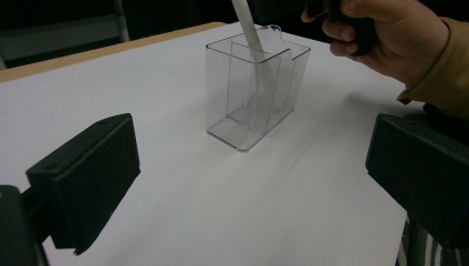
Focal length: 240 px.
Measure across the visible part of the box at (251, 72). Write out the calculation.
True span ≈ 16.1 cm
Opposite edges: (213, 135), (279, 28)
Span in the image = √((279 − 213)² + (135 − 28)²) = 126 px
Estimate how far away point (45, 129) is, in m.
0.273
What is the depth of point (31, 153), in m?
0.242
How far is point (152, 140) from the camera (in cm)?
27.2
